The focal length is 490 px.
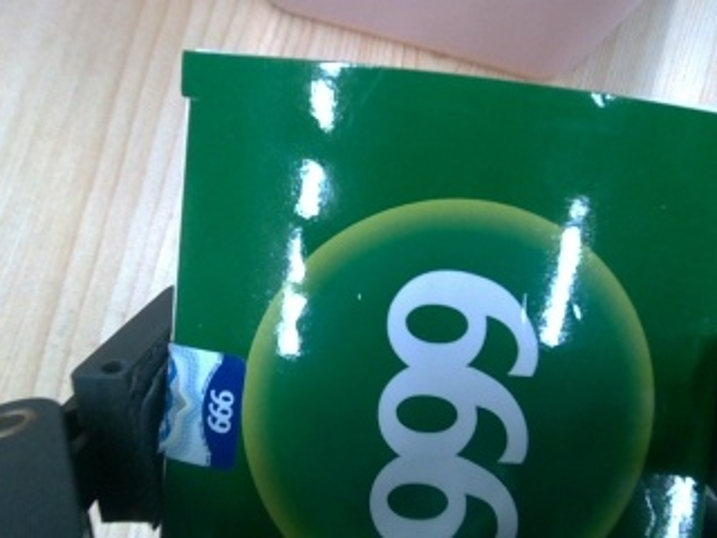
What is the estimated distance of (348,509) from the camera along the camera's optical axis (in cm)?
7.1

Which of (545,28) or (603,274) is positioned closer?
(603,274)

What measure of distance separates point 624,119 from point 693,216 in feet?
0.055

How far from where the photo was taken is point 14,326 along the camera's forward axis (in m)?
0.211

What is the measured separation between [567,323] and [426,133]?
0.109 ft

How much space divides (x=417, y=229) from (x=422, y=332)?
15 millimetres

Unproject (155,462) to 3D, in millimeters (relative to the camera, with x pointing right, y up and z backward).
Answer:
(-30, -28, -72)

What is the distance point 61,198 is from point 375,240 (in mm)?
196

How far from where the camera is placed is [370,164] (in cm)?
6.7

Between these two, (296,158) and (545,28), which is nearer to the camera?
(296,158)

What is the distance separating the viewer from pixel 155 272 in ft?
0.690

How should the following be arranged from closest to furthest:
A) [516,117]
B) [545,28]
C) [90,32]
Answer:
[516,117]
[545,28]
[90,32]

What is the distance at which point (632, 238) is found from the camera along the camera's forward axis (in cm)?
6.7

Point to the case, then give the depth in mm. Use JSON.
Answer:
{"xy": [458, 30], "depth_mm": 186}

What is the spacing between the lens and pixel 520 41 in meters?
0.181

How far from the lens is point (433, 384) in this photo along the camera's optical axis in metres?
0.069

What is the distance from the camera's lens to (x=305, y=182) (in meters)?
0.068

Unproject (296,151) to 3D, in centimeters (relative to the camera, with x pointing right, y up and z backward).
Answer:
(-0.8, 1.6, -6.8)
